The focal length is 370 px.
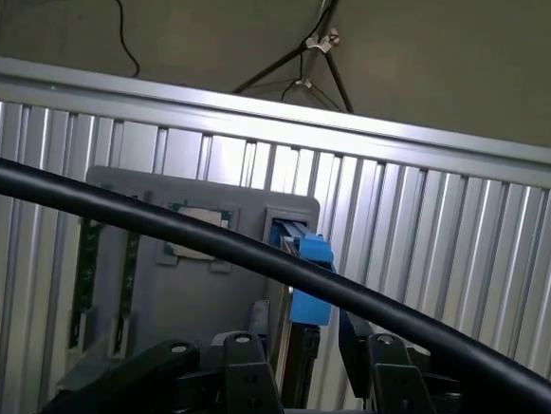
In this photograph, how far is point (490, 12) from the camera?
4.052 ft

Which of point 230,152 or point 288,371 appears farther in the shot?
point 230,152

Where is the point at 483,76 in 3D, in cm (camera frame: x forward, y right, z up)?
(123.3, 68.9, 43.3)

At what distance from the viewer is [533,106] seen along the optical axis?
4.070 feet

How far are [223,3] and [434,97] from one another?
2.429 ft

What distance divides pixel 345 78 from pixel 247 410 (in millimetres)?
1246

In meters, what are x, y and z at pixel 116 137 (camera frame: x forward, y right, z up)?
(0.330, -0.141, 0.061)

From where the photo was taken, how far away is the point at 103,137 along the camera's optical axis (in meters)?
0.33

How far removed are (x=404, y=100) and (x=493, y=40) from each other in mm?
367

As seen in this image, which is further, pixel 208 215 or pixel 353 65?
pixel 353 65

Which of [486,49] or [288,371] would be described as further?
[486,49]

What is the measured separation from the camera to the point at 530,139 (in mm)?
1242

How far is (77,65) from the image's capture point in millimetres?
1140

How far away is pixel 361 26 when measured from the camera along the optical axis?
1.21 m

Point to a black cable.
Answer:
(164, 227)

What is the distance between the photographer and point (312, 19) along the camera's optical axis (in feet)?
3.88

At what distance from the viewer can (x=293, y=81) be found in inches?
42.56

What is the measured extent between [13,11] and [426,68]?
4.235 ft
